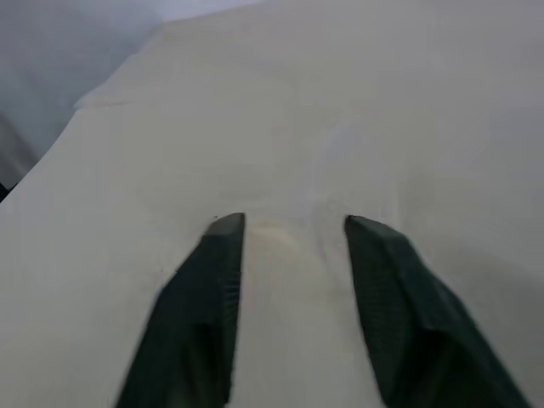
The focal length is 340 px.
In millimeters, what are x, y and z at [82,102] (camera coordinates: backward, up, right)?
(-354, 110, -201)

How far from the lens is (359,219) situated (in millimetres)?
94

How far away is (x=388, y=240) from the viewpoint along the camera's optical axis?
0.074 meters

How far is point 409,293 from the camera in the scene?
0.202ft

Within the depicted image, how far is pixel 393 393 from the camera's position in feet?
0.219

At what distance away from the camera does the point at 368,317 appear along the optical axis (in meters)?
0.078

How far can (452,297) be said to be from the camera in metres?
0.064

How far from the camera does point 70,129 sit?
303 millimetres

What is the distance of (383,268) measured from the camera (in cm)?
7.0

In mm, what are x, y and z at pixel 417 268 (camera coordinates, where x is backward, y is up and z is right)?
(-68, -13, 30)

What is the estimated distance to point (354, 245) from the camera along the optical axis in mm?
91
